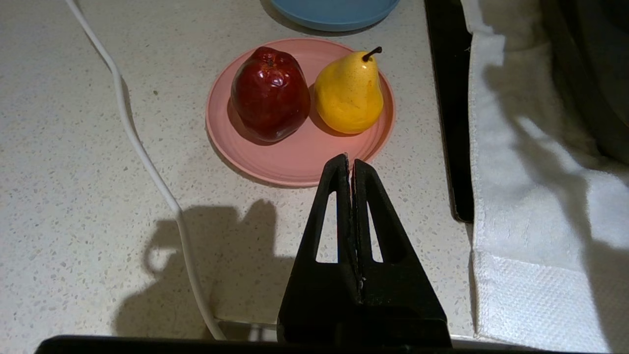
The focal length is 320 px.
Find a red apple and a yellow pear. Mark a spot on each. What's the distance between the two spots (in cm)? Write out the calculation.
Red apple: at (269, 87), depth ~ 27.1 cm
Yellow pear: at (348, 94), depth ~ 29.2 cm
Offset across the image ~ 6.8 cm
Depth offset = 29.2 - 27.1 = 2.1 cm
Total distance = sqrt(offset across the image**2 + depth offset**2) = sqrt(6.8**2 + 2.1**2) = 7.1 cm
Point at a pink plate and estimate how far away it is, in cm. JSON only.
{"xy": [285, 162], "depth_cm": 32.3}
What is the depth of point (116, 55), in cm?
38.8
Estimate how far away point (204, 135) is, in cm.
33.9
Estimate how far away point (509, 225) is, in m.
0.30
